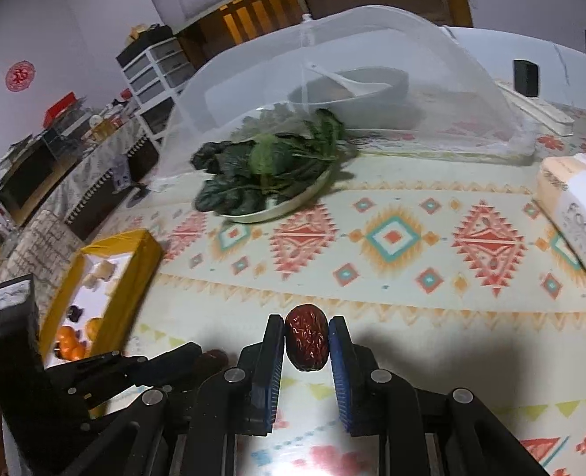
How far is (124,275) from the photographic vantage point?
0.907ft

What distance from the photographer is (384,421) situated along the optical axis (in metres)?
0.059

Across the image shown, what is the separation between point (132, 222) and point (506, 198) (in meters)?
0.592

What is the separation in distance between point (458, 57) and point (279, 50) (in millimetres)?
290

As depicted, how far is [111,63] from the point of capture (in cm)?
134.5

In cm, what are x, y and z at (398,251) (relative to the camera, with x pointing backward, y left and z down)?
(-22.0, -9.0, 1.1)

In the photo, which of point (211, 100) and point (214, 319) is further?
point (211, 100)

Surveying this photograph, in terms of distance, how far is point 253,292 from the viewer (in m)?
0.245

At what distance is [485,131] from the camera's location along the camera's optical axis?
0.237m

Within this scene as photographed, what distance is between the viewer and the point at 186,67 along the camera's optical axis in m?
1.246

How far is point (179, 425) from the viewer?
5.9 cm

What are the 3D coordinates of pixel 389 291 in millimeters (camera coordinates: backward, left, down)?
(-197, -74, 40)

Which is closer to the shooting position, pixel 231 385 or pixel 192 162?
pixel 231 385

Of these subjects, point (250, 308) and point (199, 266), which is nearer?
point (250, 308)

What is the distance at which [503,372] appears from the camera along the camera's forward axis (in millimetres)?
120

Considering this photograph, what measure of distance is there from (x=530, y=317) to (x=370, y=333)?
126 millimetres

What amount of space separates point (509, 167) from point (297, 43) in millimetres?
365

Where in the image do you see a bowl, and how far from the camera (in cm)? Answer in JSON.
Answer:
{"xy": [373, 108], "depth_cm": 29.7}
